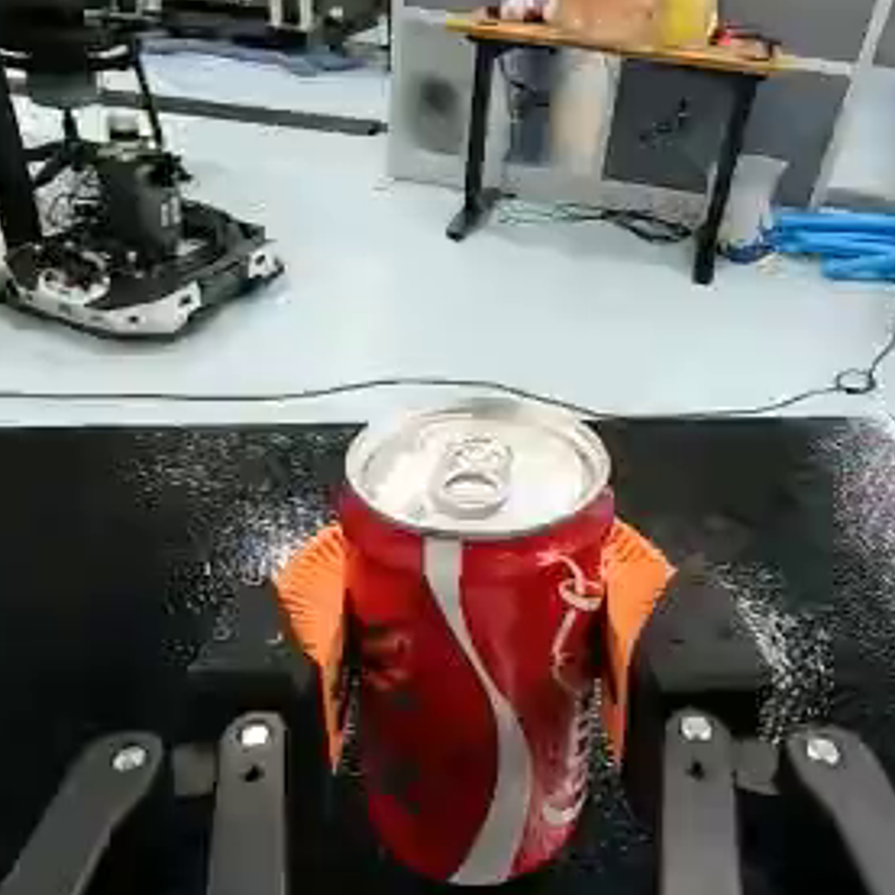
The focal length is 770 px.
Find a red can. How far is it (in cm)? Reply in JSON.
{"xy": [479, 502], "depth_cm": 15.3}
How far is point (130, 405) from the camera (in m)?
1.72
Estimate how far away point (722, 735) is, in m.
0.13
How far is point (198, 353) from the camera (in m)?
1.95
